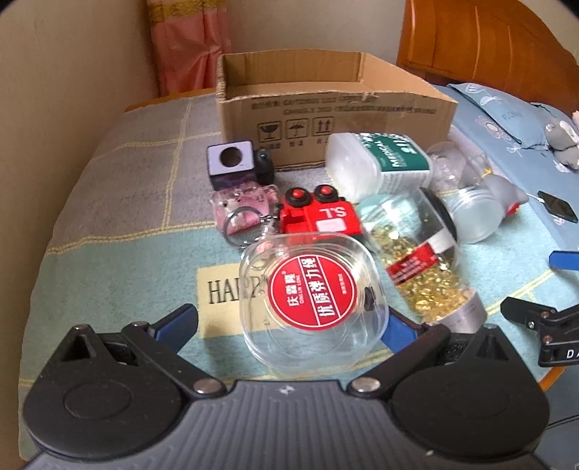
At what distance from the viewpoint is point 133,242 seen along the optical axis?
195mm

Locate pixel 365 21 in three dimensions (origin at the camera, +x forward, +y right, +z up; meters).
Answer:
(0.798, 0.327, 0.918)

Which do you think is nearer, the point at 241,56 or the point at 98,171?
the point at 98,171

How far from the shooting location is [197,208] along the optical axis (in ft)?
0.722

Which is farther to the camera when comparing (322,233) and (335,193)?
(335,193)

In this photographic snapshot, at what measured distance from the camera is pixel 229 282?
177 millimetres

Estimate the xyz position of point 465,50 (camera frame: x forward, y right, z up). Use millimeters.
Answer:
(723, 755, 812)

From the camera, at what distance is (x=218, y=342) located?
0.493 feet

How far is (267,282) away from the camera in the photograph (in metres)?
0.133

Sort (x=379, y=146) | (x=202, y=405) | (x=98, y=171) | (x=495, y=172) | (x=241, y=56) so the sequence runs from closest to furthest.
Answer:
(x=202, y=405), (x=379, y=146), (x=98, y=171), (x=495, y=172), (x=241, y=56)

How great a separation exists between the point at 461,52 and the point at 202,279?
1.267 m

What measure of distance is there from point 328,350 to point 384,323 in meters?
0.029

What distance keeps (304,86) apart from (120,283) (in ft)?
1.274

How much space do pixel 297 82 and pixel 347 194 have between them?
0.303m

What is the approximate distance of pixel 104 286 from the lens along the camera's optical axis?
16.8cm

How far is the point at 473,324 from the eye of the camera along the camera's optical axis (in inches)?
4.64

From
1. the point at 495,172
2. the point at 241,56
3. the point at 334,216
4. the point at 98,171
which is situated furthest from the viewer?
the point at 241,56

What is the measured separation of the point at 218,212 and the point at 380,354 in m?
0.141

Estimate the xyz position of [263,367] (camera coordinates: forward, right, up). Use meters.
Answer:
(0.141, -0.013, -0.071)

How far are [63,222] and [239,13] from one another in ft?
3.267

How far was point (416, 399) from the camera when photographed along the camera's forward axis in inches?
1.96

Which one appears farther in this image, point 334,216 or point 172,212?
point 172,212

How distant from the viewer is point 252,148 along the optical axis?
19.2 cm
